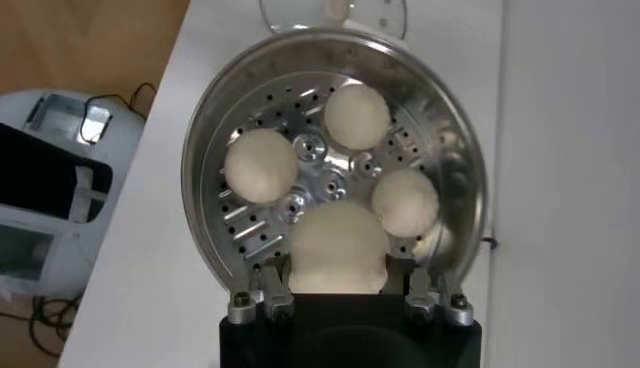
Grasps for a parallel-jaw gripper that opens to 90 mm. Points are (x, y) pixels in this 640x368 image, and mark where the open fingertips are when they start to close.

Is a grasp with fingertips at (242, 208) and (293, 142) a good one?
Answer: Yes

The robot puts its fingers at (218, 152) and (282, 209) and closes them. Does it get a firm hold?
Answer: No

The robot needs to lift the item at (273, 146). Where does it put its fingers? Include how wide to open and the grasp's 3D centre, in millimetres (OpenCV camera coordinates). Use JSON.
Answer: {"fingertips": [[224, 148], [301, 183]], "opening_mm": 87, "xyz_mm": [-63, -20, 342]}

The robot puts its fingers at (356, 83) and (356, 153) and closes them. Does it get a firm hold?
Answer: No

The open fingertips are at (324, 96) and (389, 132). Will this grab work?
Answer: Yes

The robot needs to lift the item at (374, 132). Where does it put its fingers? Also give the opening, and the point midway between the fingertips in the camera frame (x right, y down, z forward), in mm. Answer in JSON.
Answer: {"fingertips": [[323, 96], [384, 143]], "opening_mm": 90, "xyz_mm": [36, -76, 383]}

